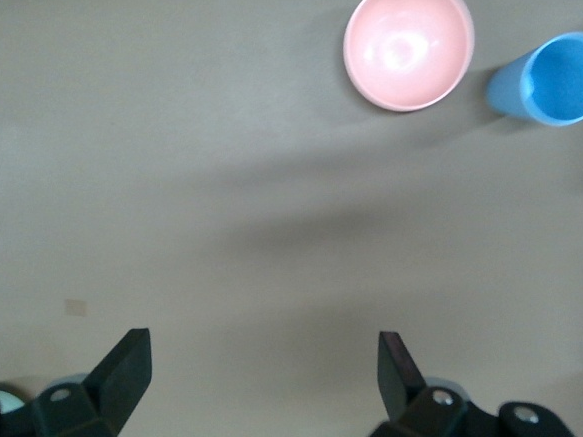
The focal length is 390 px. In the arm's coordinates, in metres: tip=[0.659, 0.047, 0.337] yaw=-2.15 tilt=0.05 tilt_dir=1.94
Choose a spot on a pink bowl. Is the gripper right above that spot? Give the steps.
Pink bowl: pixel (409, 31)
Going straight down, the gripper lands at: (290, 203)
Error right in the image: about 0.142 m
Error up in the image: about 0.204 m
Image right, in the arm's axes = (cos(yaw), sin(yaw)) = (cos(-2.15), sin(-2.15)) = (-0.547, -0.837)
Image up, in the arm's axes = (-sin(yaw), cos(yaw)) = (0.837, -0.547)
Move = error right * image right + error up * image up = 0.142 * (-0.547, -0.837) + 0.204 * (0.837, -0.547) = (0.093, -0.230) m
Goal = tip + move = (0.659, 0.047) + (0.093, -0.230) = (0.752, -0.183) m
Distance to move = sqrt(0.093^2 + (-0.230)^2) = 0.248 m
Lined up (within 0.02 m)? 0.248 >= 0.02, so no
